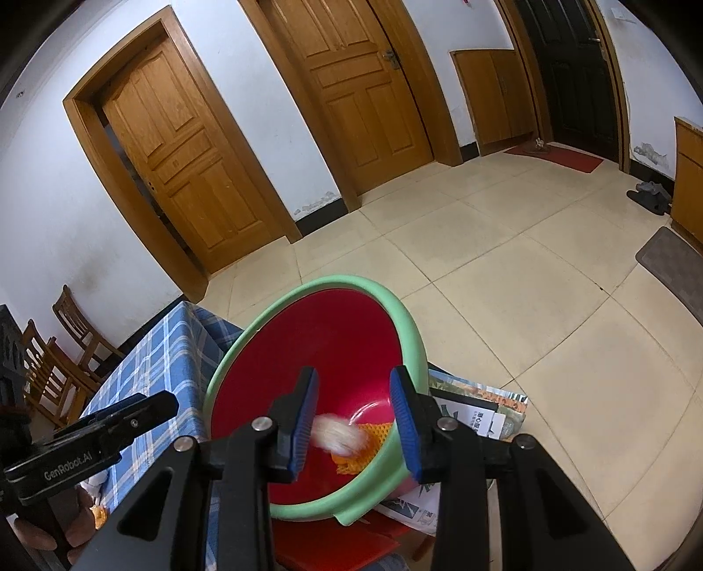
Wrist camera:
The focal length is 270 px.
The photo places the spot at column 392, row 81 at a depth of 1478 mm.
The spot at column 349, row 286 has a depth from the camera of 273 mm.
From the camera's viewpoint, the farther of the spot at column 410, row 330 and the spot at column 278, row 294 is the spot at column 278, row 294.
